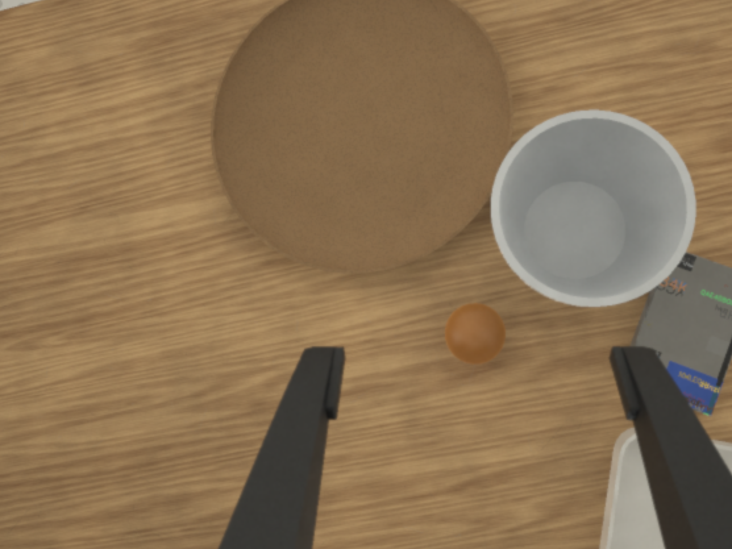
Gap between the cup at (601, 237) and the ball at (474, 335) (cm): 2.6cm
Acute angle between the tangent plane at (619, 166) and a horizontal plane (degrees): 75 degrees
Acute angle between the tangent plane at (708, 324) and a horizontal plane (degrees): 0 degrees
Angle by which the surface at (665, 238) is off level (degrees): 83 degrees
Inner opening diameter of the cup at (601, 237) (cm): 8.5cm
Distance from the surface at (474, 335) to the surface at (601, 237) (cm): 9.5cm
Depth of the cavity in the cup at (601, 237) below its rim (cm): 6.9cm
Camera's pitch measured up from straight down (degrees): 13 degrees
